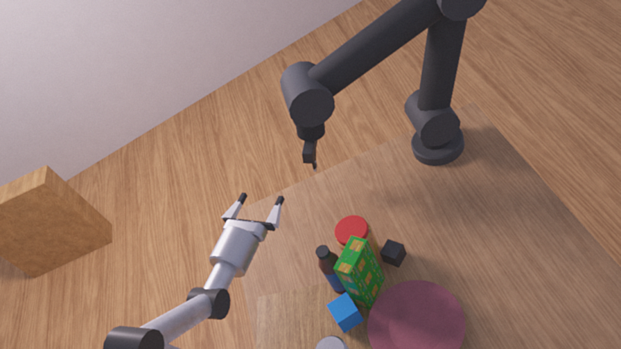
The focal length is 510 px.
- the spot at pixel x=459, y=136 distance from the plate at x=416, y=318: 49.2 cm
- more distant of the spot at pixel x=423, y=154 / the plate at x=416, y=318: The spot at pixel x=423, y=154
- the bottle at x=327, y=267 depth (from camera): 108.5 cm
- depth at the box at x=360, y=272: 103.9 cm
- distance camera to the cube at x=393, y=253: 114.3 cm
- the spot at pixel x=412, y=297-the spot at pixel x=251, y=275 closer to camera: The spot at pixel x=412, y=297
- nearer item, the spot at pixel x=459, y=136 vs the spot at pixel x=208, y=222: The spot at pixel x=459, y=136
